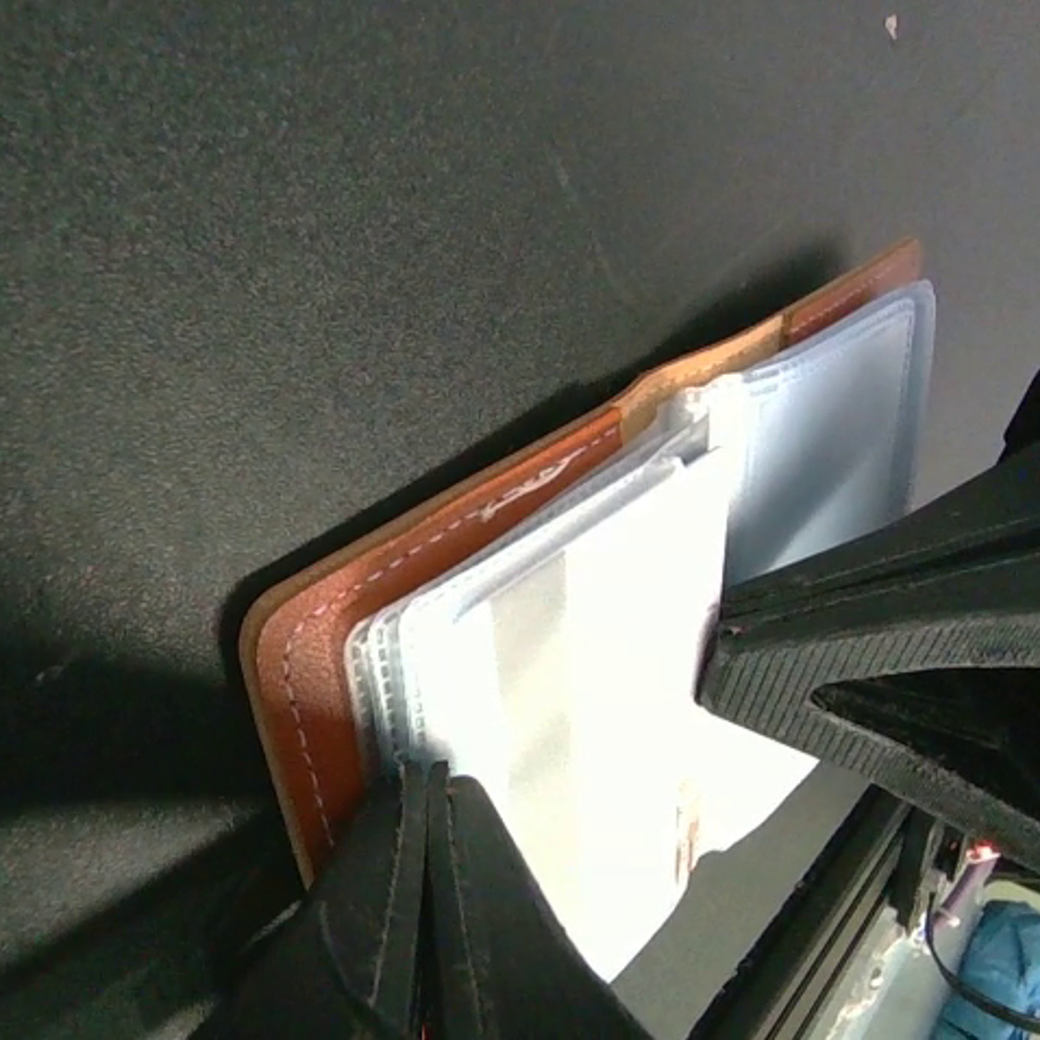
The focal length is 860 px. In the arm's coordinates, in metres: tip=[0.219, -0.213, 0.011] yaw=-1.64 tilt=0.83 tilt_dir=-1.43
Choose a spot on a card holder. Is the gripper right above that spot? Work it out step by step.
Card holder: at (299, 625)
Going straight down, the gripper lands at: (381, 793)
Error right in the image ≈ -0.014 m
Error up in the image ≈ 0.027 m
Image right, in the arm's axes = (cos(yaw), sin(yaw)) = (cos(-1.64), sin(-1.64)) = (-0.069, -0.998)
Image up, in the arm's axes = (-sin(yaw), cos(yaw)) = (0.998, -0.069)
Move = error right × image right + error up × image up = -0.014 × (-0.069, -0.998) + 0.027 × (0.998, -0.069) = (0.028, 0.012) m
New position = tip + move = (0.219, -0.213) + (0.028, 0.012) = (0.247, -0.201) m
Distance to move = √(0.028² + 0.012²) = 0.030 m
Lined up (within 0.02 m)? 0.030 ≥ 0.02, so no
